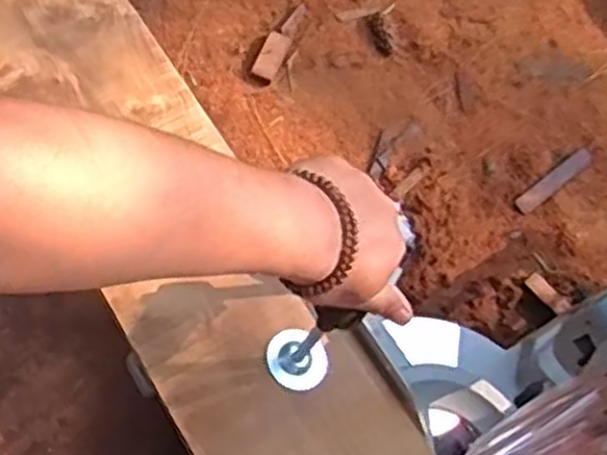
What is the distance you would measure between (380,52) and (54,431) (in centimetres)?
58.4

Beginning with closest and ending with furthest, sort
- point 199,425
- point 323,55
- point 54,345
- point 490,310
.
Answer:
point 199,425 → point 54,345 → point 490,310 → point 323,55

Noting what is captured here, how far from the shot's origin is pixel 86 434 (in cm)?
69.7

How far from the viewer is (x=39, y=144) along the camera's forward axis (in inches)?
10.97

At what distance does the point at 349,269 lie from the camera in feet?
1.505

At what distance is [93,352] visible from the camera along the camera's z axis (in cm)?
71.8

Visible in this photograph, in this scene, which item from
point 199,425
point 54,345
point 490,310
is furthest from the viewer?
point 490,310

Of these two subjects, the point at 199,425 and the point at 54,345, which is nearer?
the point at 199,425

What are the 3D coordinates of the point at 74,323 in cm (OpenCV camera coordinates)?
(-21.4, 9.0, 72.3)

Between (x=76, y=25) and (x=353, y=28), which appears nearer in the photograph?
(x=76, y=25)

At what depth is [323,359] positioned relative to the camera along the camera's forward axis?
0.684 meters

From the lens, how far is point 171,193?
33.3 centimetres

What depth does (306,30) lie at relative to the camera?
0.957 m

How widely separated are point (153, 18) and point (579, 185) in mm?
535

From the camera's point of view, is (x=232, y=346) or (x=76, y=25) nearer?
(x=232, y=346)

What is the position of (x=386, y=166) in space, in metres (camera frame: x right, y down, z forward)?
(0.091, -0.069, 0.891)

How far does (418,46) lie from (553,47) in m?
0.196

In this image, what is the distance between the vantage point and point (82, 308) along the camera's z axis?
729 mm

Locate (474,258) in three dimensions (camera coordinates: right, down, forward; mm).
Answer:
(178, 31, 874)

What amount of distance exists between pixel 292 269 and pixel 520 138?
0.621m

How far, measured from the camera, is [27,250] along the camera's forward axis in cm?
29.2

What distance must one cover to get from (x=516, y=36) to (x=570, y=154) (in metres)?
0.189

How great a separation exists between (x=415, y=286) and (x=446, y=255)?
5.0cm
